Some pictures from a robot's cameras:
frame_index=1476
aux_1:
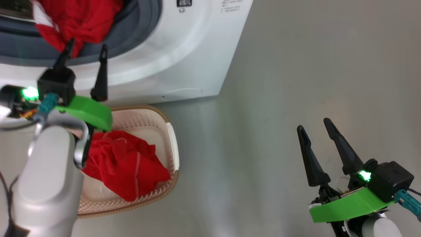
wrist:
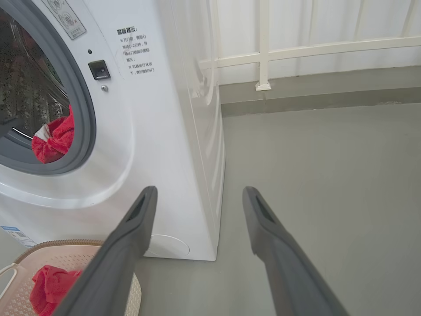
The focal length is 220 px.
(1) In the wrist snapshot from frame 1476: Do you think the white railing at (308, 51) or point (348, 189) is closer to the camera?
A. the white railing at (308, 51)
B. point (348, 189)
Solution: B
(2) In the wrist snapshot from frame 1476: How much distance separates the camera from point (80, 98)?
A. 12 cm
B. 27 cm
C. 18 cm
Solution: B
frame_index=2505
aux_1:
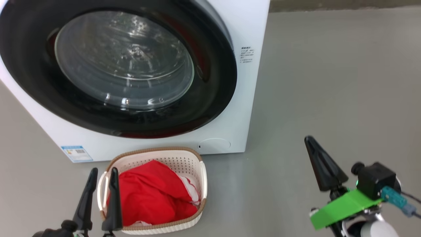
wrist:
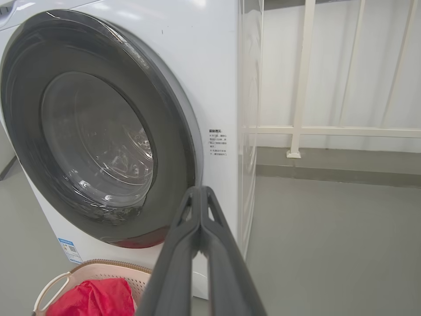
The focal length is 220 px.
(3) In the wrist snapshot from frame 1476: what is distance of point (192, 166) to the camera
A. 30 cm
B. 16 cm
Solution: A
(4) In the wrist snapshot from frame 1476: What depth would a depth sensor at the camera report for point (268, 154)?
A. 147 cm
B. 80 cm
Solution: B
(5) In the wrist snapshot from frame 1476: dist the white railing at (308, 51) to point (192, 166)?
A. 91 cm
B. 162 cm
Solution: A
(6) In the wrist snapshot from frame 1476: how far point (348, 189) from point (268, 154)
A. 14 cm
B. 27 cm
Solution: B
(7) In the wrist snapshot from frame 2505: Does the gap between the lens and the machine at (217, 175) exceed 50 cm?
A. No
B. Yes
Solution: A
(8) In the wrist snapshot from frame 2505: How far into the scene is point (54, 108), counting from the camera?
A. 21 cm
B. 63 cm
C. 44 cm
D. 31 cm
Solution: C
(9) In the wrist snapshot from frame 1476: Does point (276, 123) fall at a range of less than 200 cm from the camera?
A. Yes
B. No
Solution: A
